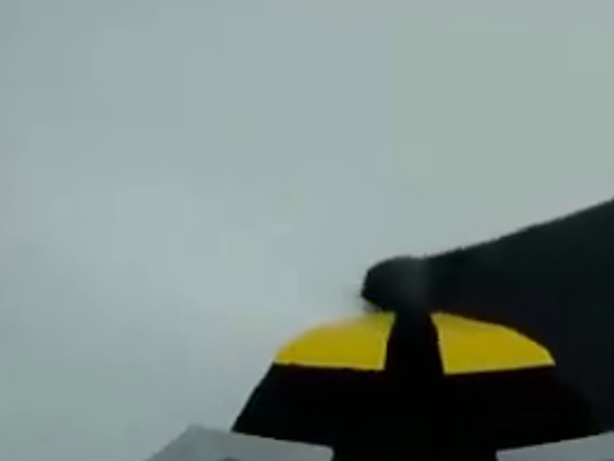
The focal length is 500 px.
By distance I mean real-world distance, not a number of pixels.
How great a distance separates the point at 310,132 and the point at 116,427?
121mm

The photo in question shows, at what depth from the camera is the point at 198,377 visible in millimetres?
136

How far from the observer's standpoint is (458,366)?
96mm

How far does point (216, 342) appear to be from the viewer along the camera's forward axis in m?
0.141

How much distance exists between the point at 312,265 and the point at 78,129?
0.124 metres

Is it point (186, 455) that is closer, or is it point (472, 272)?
point (186, 455)

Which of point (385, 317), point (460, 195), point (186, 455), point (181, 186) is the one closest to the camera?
point (186, 455)

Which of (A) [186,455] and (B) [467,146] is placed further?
(B) [467,146]

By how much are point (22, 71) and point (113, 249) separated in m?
0.145

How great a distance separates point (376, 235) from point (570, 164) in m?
0.072

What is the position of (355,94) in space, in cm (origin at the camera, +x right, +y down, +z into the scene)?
(1.8, -5.2, 18.5)

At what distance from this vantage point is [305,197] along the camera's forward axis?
0.163 meters

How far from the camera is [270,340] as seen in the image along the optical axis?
139 millimetres

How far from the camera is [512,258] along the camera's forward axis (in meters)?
0.140

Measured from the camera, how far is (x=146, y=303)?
151 mm

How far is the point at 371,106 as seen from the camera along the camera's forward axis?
18.1cm

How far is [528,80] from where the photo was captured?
17.6cm

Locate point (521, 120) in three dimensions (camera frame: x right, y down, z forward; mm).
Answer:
(78, -39, 166)

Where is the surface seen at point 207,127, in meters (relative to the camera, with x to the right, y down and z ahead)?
(-0.039, -0.038, 0.188)

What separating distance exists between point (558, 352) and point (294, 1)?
198mm

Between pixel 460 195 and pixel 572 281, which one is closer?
pixel 572 281

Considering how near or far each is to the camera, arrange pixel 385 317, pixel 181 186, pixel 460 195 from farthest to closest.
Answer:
pixel 181 186
pixel 460 195
pixel 385 317

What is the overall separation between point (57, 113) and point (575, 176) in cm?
21.8
